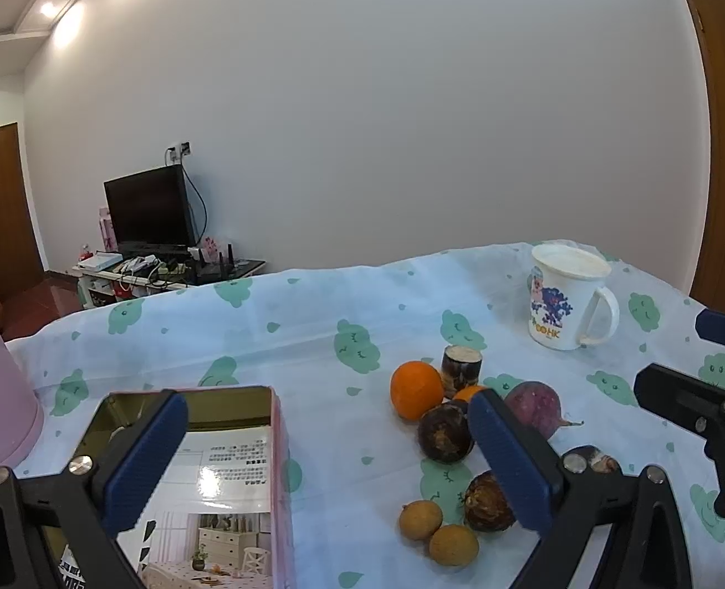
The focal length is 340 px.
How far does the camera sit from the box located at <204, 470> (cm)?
20.5 centimetres
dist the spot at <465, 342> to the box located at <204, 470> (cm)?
28.7 centimetres
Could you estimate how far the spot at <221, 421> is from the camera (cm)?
24.2 centimetres
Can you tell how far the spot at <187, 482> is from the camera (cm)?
19.2 centimetres
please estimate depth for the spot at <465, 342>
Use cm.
36.1 centimetres
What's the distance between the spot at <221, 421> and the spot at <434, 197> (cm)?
118.2 centimetres
